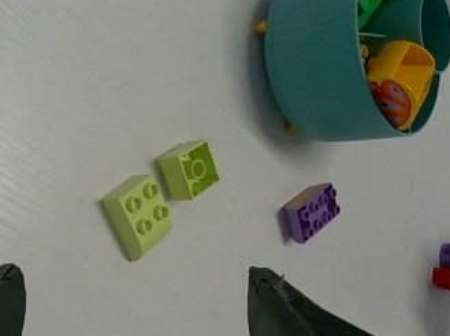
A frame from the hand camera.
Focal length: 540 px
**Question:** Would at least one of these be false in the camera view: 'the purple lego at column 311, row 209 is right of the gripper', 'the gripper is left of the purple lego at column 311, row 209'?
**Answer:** No

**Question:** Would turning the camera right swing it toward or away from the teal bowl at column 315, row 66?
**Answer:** Toward

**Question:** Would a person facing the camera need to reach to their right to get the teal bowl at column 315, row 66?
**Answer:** No

